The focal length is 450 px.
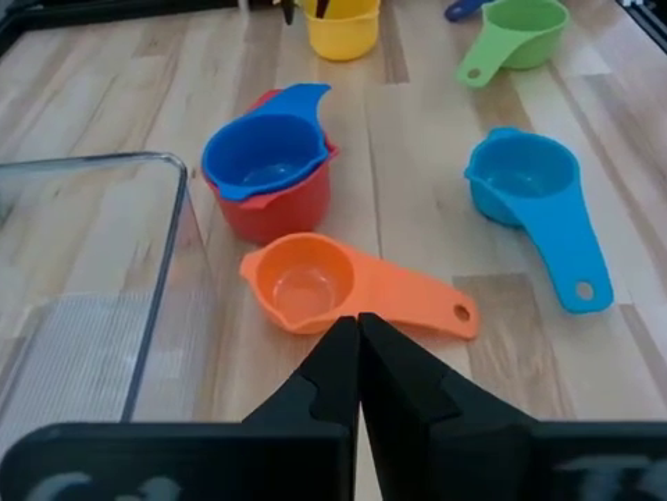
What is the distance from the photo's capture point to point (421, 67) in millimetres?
436

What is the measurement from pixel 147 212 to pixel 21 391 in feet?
0.484

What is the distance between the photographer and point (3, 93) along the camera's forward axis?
1.553ft

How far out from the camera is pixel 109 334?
27.2cm

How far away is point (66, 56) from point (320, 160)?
17.02 inches

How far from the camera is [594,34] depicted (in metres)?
0.450

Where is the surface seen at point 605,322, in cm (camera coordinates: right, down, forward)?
(15.0, 4.0, 25.4)

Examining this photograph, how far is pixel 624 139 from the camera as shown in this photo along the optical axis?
348 millimetres

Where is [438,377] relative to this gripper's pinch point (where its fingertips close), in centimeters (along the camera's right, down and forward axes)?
(1.2, 0.0, -3.8)

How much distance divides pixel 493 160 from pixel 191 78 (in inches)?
12.51

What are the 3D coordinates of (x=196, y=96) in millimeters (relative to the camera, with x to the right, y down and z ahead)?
(-135, -151, 437)

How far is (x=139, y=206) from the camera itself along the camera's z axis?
345mm

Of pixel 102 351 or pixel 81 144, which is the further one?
pixel 81 144

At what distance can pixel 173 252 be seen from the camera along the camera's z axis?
178 mm

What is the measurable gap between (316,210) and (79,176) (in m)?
0.223

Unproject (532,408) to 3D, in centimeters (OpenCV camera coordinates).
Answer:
(9.9, 7.9, 22.7)

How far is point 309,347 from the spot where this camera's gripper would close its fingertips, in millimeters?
154

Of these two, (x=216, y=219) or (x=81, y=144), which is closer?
(x=216, y=219)

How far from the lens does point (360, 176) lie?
346mm

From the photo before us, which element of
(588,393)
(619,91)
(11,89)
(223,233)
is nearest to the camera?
(588,393)

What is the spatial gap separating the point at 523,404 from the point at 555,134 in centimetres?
22.6

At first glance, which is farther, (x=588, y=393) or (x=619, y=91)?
(x=619, y=91)

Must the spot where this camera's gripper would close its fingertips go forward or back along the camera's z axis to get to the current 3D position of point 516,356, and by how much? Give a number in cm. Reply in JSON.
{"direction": "forward", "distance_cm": 13.6}

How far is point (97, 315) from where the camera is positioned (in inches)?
11.13

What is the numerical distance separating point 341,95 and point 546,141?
19.0 centimetres

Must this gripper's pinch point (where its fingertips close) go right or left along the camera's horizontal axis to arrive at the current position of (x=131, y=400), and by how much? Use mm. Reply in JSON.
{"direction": "left", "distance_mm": 70}

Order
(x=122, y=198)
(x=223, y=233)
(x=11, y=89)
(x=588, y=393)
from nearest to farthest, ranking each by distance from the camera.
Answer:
(x=588, y=393)
(x=223, y=233)
(x=122, y=198)
(x=11, y=89)
